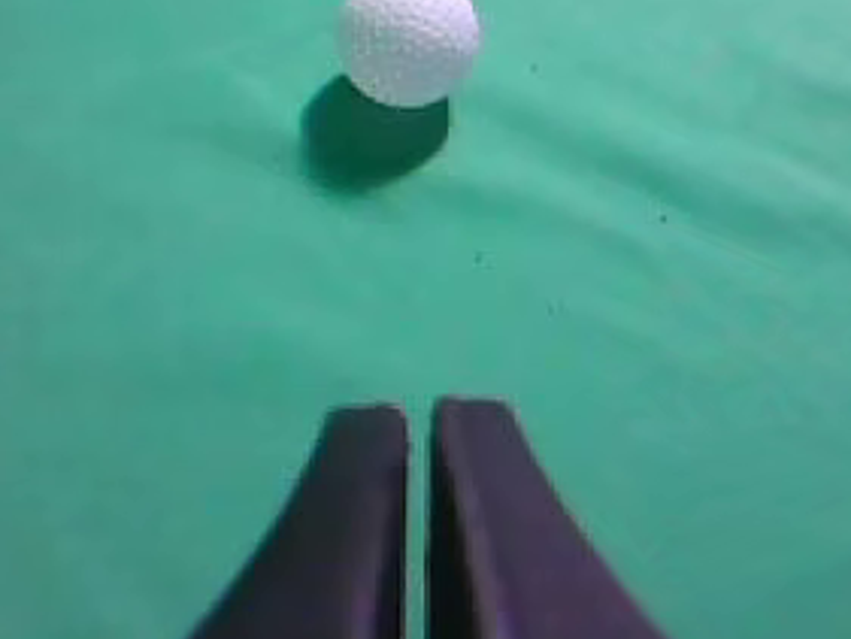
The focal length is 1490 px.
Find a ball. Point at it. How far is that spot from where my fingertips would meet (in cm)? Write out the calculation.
Where the fingertips would meet: at (428, 518), depth ≈ 12.0 cm
Ball: at (410, 25), depth ≈ 40.2 cm
Ahead = object depth - fingertip depth = 40.2 - 12.0 = 28.2 cm
Right of the fingertips ≈ 0.0 cm
Down from the fingertips ≈ -5.9 cm
Distance = √(ahead² + right² + down²) = √(28.2² + 0.0² + (-5.9)²) = 28.8 cm
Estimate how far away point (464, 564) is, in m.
0.091
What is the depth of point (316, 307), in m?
0.380
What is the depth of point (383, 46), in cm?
40.5
